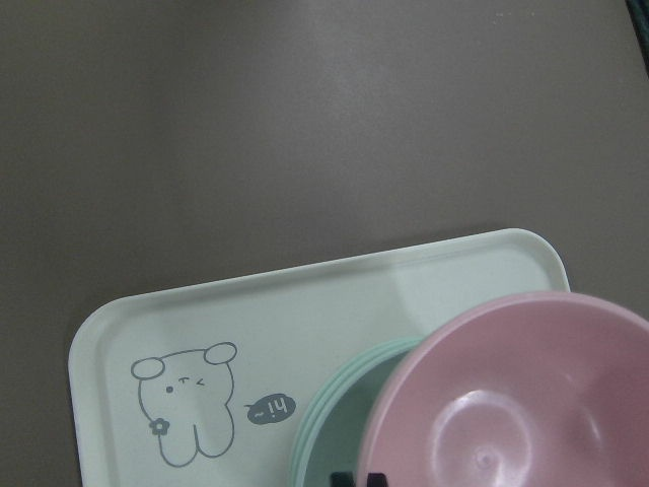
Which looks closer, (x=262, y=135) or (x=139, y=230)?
(x=139, y=230)

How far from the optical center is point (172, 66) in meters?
0.30

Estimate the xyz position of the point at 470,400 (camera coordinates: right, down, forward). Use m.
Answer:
(0.066, 0.070, 0.216)

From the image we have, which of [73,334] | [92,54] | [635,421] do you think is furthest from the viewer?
[92,54]

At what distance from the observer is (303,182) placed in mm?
306

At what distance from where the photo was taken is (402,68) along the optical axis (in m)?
0.33

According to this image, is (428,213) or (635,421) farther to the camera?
(428,213)

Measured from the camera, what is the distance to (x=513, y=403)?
0.711 feet

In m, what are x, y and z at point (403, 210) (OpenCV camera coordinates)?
(0.052, -0.024, 0.313)

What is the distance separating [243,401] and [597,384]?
0.18m

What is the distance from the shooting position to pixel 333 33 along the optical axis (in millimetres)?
326

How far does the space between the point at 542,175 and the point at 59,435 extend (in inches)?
13.65

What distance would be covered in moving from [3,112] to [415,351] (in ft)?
0.91

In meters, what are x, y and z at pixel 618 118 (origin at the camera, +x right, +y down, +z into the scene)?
(0.220, -0.096, 0.353)

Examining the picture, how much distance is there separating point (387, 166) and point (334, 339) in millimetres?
119

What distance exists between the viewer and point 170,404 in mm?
270

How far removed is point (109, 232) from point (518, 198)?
10.60 inches

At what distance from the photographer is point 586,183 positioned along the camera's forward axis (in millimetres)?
340

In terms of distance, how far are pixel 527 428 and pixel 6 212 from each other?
30.3cm

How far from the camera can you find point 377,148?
1.042ft

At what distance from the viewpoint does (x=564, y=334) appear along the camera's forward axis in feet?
0.64

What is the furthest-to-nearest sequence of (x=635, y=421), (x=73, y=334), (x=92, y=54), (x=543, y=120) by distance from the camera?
(x=543, y=120)
(x=92, y=54)
(x=73, y=334)
(x=635, y=421)

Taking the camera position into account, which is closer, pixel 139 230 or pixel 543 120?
pixel 139 230
